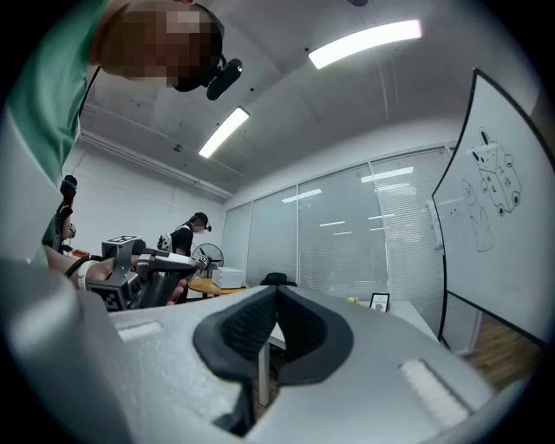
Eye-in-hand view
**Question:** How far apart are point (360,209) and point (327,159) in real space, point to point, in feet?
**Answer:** 3.2 feet or so.

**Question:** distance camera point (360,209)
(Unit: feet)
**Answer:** I'd say 4.7 feet.

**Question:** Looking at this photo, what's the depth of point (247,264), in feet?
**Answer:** I'd say 8.0 feet.

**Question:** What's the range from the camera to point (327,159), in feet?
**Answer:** It's roughly 6.2 feet from the lens.

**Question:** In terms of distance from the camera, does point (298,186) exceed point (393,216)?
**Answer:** yes

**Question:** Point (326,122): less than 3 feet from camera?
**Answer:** no

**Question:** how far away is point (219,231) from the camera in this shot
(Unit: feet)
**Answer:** I'd say 11.3 feet.

